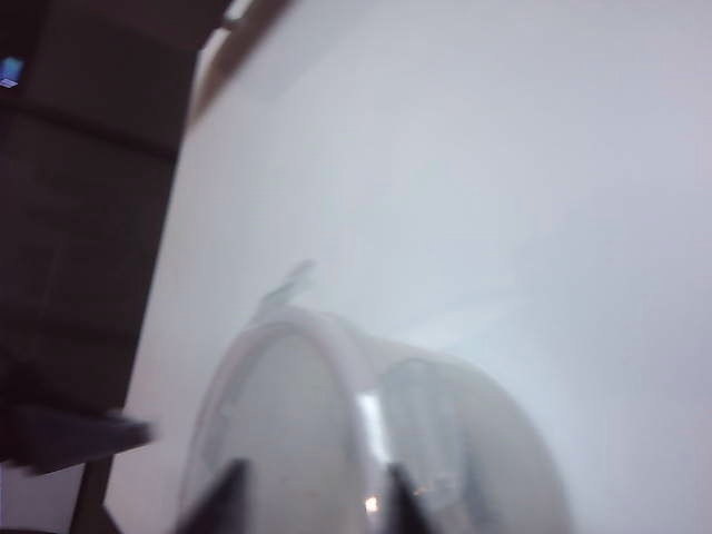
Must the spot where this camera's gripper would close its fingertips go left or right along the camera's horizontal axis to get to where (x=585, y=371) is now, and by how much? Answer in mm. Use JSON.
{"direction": "right", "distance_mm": 87}

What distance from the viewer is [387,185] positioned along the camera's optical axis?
307 mm

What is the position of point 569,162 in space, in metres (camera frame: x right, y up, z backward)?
(0.082, 0.041, -0.202)

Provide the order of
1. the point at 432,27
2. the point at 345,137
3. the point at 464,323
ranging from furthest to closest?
the point at 345,137, the point at 432,27, the point at 464,323

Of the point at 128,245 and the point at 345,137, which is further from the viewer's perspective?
the point at 128,245

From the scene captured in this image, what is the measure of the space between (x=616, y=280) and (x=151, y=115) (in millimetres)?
3117

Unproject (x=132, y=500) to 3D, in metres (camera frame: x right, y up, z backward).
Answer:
(-0.279, -0.286, -0.619)

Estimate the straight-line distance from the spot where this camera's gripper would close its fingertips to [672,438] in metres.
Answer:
0.12

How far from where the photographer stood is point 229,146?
0.61m

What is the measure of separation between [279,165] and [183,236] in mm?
304

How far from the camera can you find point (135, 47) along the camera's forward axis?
2.86m

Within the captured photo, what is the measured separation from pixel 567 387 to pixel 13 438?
284 mm

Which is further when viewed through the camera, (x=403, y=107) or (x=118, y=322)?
(x=118, y=322)

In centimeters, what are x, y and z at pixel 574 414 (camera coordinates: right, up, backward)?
(7.4, -5.2, -17.7)

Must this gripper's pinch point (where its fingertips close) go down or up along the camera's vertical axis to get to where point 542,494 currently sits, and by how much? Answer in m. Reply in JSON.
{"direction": "down", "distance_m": 0.044}

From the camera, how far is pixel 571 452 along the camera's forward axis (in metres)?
0.17

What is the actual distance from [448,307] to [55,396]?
0.22 meters

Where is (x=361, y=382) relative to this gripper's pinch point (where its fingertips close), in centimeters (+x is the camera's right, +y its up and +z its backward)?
(0.9, 0.4, -5.0)

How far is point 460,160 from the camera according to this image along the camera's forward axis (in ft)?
0.84

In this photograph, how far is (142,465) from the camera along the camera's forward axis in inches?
24.23

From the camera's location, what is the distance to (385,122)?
325 mm

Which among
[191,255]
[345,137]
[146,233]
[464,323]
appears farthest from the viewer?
[146,233]

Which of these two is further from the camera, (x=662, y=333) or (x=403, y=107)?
(x=403, y=107)

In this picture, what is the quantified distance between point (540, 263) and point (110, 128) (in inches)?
119.89

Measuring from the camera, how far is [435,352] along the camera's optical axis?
240mm

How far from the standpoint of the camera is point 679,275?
15.9 cm

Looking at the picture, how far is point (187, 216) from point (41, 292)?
2242mm
